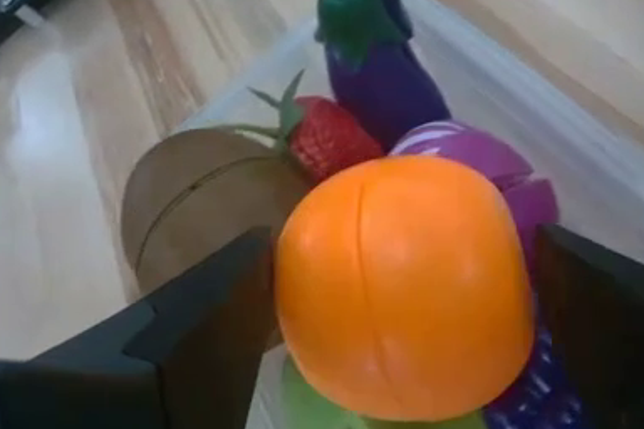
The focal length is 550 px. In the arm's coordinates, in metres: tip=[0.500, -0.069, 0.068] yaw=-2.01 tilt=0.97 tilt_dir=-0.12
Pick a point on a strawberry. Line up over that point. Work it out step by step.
Strawberry: at (319, 134)
Where the gripper would land: (405, 245)
Error right in the image ~ -0.031 m
Error up in the image ~ 0.045 m
Image right, in the arm's axes = (cos(yaw), sin(yaw)) = (cos(-2.01), sin(-2.01)) = (-0.425, -0.905)
Image up, in the arm's axes = (-sin(yaw), cos(yaw)) = (0.905, -0.425)
Move = error right * image right + error up * image up = -0.031 * (-0.425, -0.905) + 0.045 * (0.905, -0.425) = (0.054, 0.009) m
New position = tip + move = (0.500, -0.069) + (0.054, 0.009) = (0.554, -0.060) m
Length of the move = sqrt(0.054**2 + 0.009**2) = 0.055 m
Lined up to begin with (within 0.02 m)? 0.055 >= 0.02, so no
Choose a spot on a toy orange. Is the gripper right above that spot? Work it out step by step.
Toy orange: at (405, 302)
Where the gripper would land: (405, 245)
Error right in the image ~ 0.002 m
Error up in the image ~ -0.014 m
Image right, in the arm's axes = (cos(yaw), sin(yaw)) = (cos(-2.01), sin(-2.01)) = (-0.425, -0.905)
Image up, in the arm's axes = (-sin(yaw), cos(yaw)) = (0.905, -0.425)
Move = error right * image right + error up * image up = 0.002 * (-0.425, -0.905) + (-0.014) * (0.905, -0.425) = (-0.014, 0.004) m
New position = tip + move = (0.500, -0.069) + (-0.014, 0.004) = (0.486, -0.065) m
Length of the move = sqrt((-0.014)**2 + 0.004**2) = 0.015 m
Lined up (within 0.02 m)? 0.015 < 0.02, so yes
